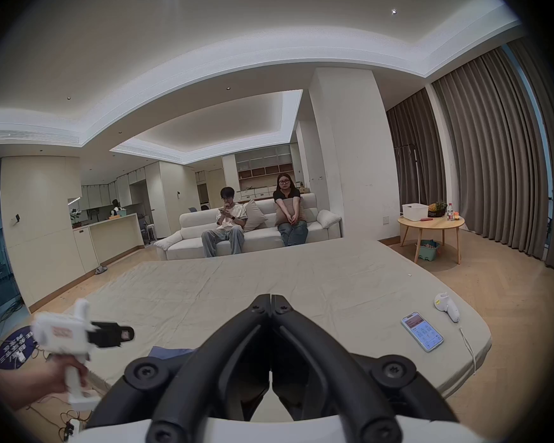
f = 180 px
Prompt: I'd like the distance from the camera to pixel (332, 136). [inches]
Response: Maybe 73.7 inches.

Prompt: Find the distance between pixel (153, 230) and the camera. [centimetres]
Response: Around 480.1 centimetres.

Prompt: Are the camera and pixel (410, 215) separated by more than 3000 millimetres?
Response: Nope

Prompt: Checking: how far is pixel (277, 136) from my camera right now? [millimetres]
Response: Estimated at 5289 millimetres.

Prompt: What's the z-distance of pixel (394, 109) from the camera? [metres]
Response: It's roughly 2.888 metres from the lens.

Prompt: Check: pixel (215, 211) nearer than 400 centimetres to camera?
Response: Yep

